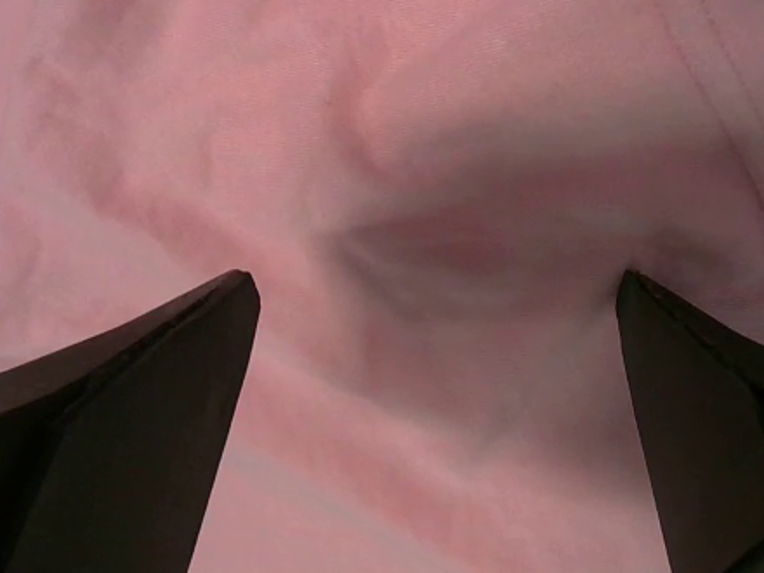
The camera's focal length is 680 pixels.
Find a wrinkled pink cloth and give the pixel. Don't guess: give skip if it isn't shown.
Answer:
(433, 240)
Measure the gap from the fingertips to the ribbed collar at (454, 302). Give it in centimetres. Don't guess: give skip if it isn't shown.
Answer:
skip
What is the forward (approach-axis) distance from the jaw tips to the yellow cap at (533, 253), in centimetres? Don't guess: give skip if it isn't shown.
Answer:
skip
